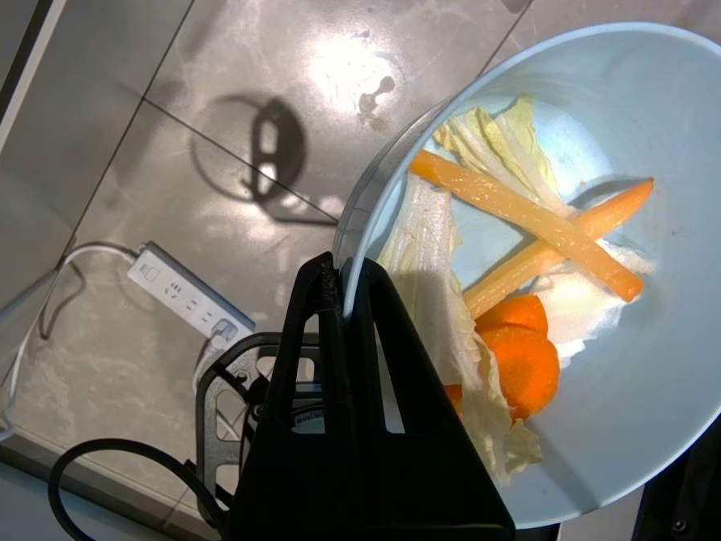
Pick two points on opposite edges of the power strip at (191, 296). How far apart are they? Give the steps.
Physical size: about 6.3 cm
Opposite edges: (177, 314), (203, 282)
Size in the image = sqrt((203 - 177)^2 + (314 - 282)^2) = 41 px
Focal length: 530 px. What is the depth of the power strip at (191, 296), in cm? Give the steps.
Depth = focal length * physical size / size in the image = 530 * 6.3 / 41 = 81.4 cm
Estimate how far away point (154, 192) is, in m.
0.769
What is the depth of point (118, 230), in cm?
78.9
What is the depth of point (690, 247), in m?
0.199
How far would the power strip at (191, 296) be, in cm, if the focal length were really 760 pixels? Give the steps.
Depth = focal length * physical size / size in the image = 760 * 6.3 / 41 = 116.8 cm
